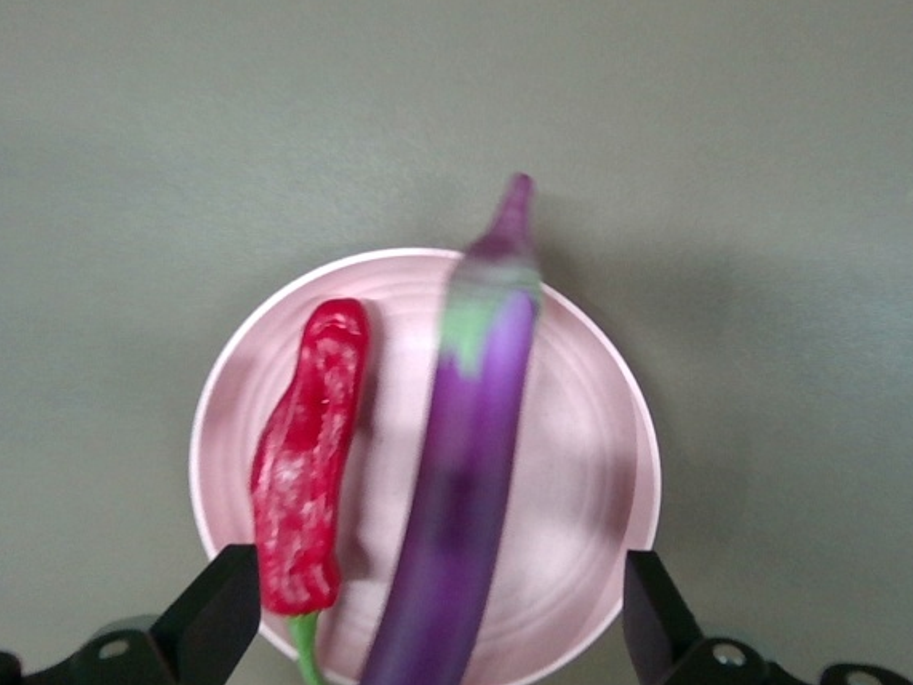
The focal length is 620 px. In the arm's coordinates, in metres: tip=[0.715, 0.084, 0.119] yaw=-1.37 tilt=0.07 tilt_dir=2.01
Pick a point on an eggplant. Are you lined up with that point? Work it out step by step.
Eggplant: pixel (462, 490)
Spot straight below the gripper: (465, 502)
Offset right in the picture ≈ -0.001 m
Offset up in the picture ≈ 0.004 m
Picture right, in the arm's axes = (cos(yaw), sin(yaw)) = (cos(-1.37), sin(-1.37)) = (0.199, -0.980)
Picture up, in the arm's axes = (-sin(yaw), cos(yaw)) = (0.980, 0.199)
Move = offset right * picture right + offset up * picture up = -0.001 * (0.199, -0.980) + 0.004 * (0.980, 0.199) = (0.004, 0.002) m
Target = tip + move = (0.715, 0.084) + (0.004, 0.002) = (0.719, 0.086) m
Distance to move = sqrt(0.004^2 + 0.002^2) = 0.004 m
Lined up (within 0.02 m)? 0.004 < 0.02, so yes
